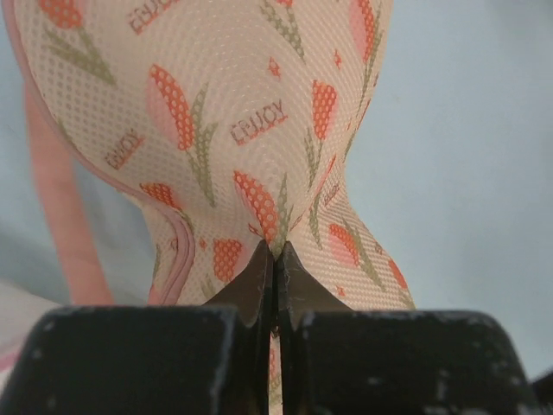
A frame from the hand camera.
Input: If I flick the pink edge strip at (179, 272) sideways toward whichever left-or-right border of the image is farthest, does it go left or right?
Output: Right.
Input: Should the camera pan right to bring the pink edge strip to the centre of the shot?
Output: No.
